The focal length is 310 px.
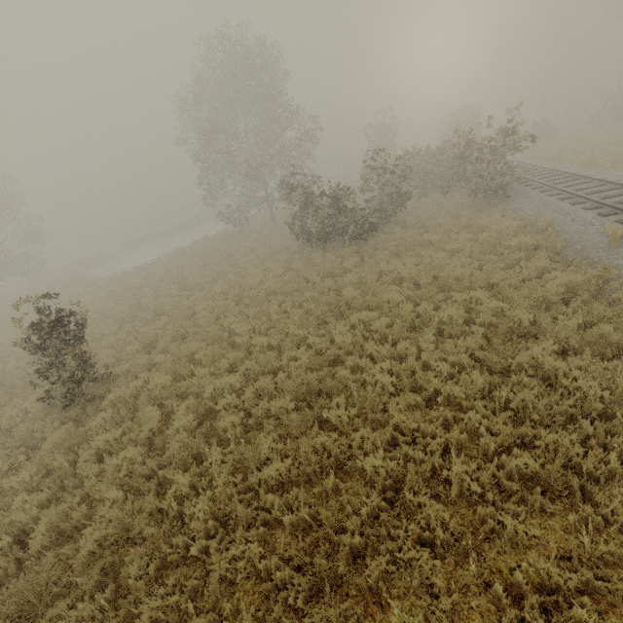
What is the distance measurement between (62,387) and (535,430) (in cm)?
1115

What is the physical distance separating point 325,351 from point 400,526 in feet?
15.5

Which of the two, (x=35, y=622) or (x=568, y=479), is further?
(x=35, y=622)

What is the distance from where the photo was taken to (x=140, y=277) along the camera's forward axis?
24.0 metres

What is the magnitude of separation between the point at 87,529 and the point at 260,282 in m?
11.1

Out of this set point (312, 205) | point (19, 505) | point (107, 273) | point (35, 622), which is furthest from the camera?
point (107, 273)

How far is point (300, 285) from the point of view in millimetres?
12977

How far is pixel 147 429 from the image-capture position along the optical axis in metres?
7.09

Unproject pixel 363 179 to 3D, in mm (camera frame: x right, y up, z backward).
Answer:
(3059, 7748, -18297)

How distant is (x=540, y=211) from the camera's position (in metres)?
13.0

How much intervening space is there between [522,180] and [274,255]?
1509 centimetres

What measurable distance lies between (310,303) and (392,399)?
19.7 ft

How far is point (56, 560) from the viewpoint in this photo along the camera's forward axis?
16.9ft

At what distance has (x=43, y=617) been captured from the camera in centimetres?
462

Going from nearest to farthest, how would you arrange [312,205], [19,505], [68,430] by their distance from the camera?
[19,505] → [68,430] → [312,205]

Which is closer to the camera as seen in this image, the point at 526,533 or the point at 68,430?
the point at 526,533

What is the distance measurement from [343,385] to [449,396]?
7.02 ft

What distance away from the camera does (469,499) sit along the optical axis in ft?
14.8

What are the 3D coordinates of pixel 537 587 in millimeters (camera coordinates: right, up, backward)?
(2566, -3128, -3531)

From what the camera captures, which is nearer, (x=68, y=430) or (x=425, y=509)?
(x=425, y=509)

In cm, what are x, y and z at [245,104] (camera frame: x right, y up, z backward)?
(-508, 1599, -2408)

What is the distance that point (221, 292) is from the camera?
15.3 meters

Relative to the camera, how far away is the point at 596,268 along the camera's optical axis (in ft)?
27.2
